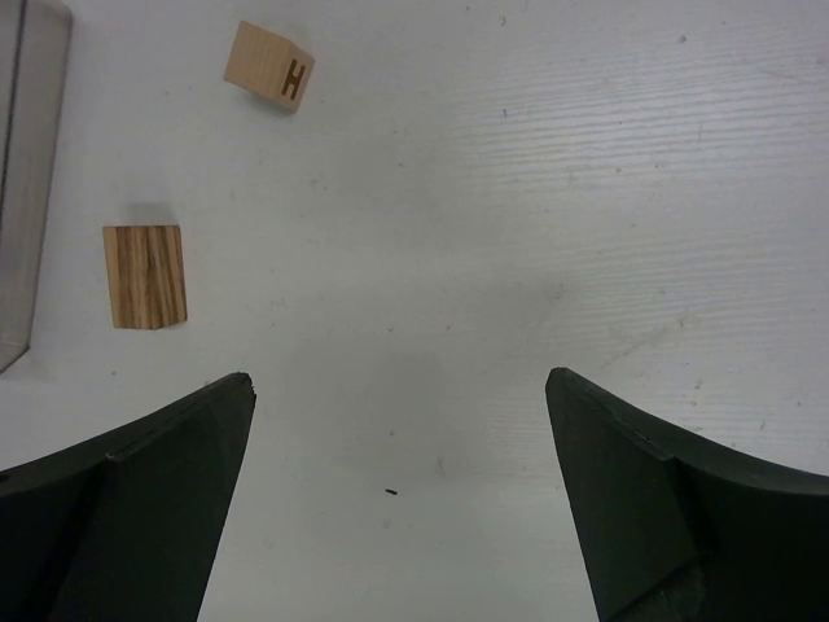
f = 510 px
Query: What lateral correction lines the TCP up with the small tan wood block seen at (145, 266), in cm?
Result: Left: 14.6cm
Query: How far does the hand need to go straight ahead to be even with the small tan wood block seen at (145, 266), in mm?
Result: Approximately 124mm
